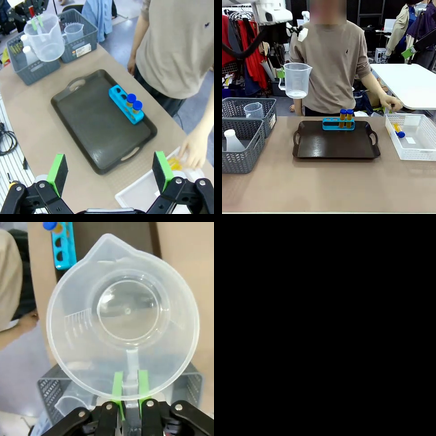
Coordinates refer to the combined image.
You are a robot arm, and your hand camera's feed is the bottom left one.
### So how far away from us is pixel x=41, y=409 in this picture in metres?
approx. 1.849 m

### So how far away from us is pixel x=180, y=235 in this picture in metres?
approx. 0.416 m

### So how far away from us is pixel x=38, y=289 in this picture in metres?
approx. 0.516 m

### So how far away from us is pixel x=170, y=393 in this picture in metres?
approx. 0.475 m

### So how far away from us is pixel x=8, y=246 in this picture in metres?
approx. 0.472 m

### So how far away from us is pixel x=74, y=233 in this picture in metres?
approx. 0.453 m

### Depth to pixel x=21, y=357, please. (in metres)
approx. 1.693 m

